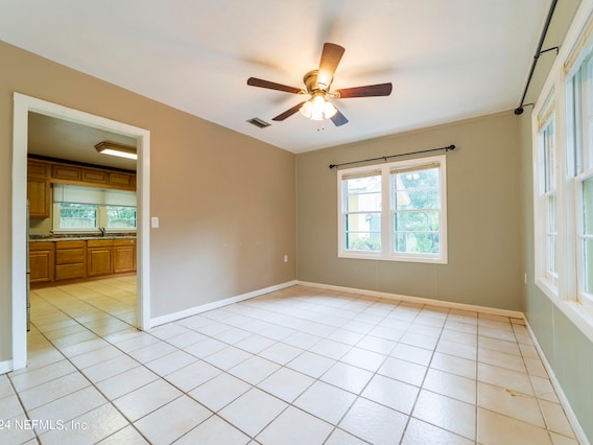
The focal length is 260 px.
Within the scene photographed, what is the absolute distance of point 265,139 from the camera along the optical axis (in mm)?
4341

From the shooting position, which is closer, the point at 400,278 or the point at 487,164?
the point at 487,164

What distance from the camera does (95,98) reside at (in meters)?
2.62

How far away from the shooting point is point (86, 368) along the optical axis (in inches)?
85.3

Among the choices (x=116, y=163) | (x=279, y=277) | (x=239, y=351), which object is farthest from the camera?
(x=116, y=163)

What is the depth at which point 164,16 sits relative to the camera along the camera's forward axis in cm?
185

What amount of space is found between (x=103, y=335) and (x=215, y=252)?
1.47m

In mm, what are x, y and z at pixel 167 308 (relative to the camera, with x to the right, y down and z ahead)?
(-1513, 1014, 3138)

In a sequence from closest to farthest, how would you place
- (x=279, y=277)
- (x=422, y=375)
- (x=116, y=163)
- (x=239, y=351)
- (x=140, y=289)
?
(x=422, y=375) → (x=239, y=351) → (x=140, y=289) → (x=279, y=277) → (x=116, y=163)

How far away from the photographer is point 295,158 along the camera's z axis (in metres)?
5.13

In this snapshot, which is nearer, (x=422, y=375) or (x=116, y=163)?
(x=422, y=375)

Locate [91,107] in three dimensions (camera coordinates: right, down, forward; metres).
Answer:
(-1.96, -1.11, 2.59)

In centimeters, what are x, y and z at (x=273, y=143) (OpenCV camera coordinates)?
(-40, -137, 455)

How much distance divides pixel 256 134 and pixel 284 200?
1.29 m

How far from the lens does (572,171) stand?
58.1 inches

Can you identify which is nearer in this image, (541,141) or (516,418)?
(516,418)

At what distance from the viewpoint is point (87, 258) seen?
18.1 feet

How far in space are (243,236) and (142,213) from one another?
1511mm

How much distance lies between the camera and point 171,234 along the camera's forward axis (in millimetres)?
3201

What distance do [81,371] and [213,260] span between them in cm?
176

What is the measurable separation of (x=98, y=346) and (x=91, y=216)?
4916mm

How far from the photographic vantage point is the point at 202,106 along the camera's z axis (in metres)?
3.18

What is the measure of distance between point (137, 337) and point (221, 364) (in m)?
1.16
